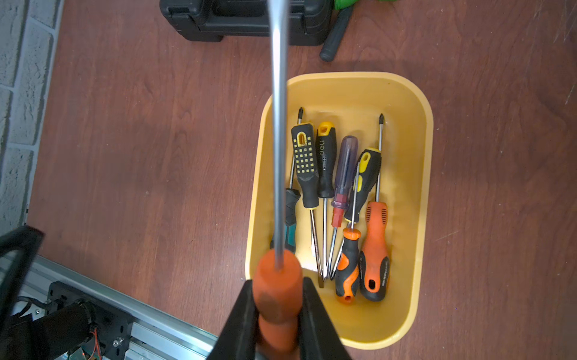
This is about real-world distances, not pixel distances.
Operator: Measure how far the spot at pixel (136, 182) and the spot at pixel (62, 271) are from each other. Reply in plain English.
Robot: 23.9 cm
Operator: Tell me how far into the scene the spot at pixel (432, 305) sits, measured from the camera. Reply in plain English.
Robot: Its depth is about 23.1 cm.
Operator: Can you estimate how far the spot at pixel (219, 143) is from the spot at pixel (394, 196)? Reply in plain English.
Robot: My estimate is 25.0 cm.
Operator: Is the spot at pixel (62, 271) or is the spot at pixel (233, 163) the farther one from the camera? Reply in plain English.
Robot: The more distant is the spot at pixel (62, 271).
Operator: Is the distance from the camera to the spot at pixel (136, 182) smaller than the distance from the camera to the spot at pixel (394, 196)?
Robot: no
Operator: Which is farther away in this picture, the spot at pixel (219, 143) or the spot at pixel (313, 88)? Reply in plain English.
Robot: Looks like the spot at pixel (219, 143).
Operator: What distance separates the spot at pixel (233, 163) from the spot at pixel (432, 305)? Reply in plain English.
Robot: Estimated: 30.0 cm.
